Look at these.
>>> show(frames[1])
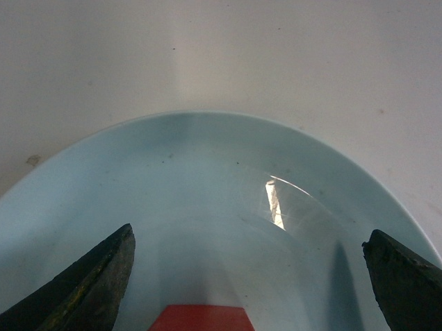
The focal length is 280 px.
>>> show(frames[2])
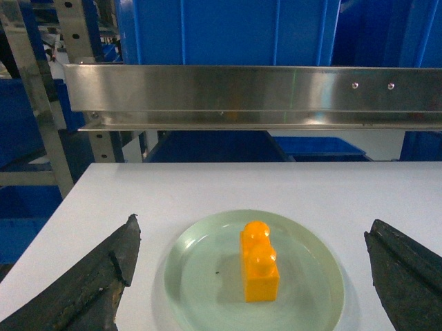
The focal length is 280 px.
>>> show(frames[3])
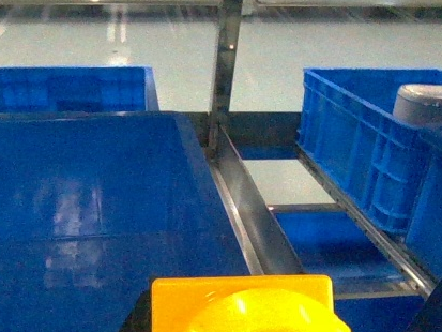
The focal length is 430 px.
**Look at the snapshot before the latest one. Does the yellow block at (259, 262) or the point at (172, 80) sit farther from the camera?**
the point at (172, 80)

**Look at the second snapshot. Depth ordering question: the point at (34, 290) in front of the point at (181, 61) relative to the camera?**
yes

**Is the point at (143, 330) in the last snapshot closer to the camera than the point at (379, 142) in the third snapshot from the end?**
yes

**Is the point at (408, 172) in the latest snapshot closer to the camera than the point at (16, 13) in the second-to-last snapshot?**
no

